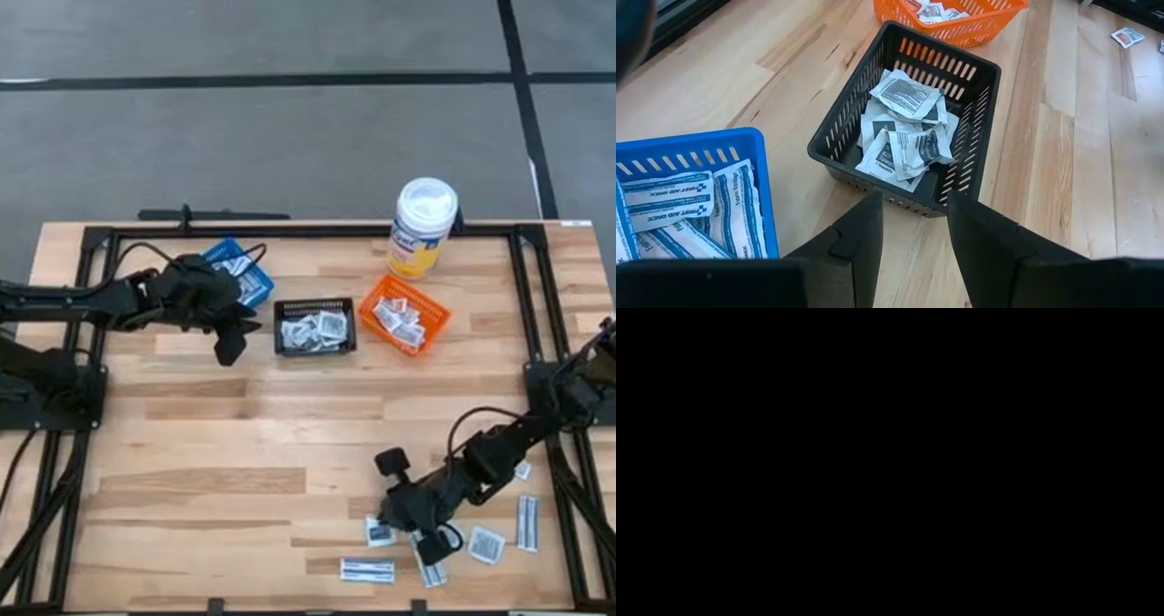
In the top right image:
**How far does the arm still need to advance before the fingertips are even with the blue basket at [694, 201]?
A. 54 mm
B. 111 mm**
A

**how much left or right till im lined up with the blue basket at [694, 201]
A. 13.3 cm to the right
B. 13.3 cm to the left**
B

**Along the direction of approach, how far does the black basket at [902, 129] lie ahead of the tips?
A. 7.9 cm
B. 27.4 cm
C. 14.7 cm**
C

